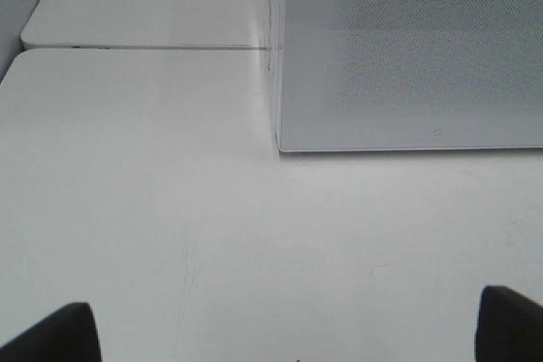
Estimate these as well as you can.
Check whether the microwave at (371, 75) lies right of the TCP. yes
Along the gripper's pointing direction, would the microwave lie beyond a 16 centimeters advance? yes
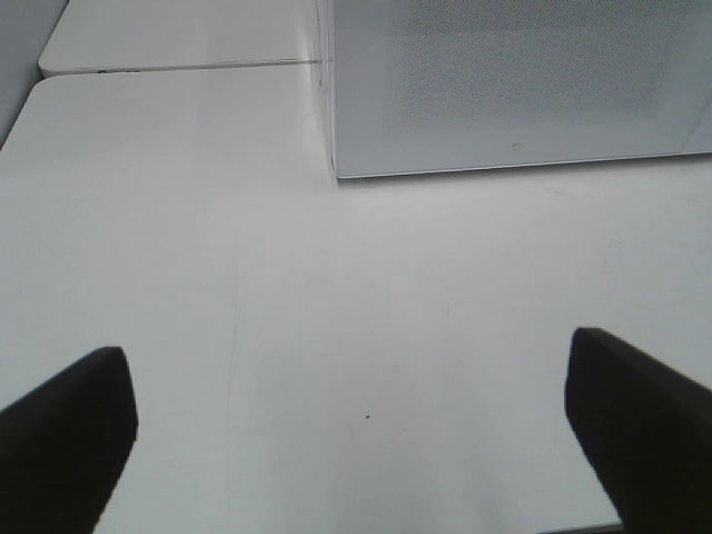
Check whether the microwave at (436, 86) lies right of the TCP. yes
Along the gripper's pointing direction, would the microwave lie beyond a 24 centimeters advance? yes
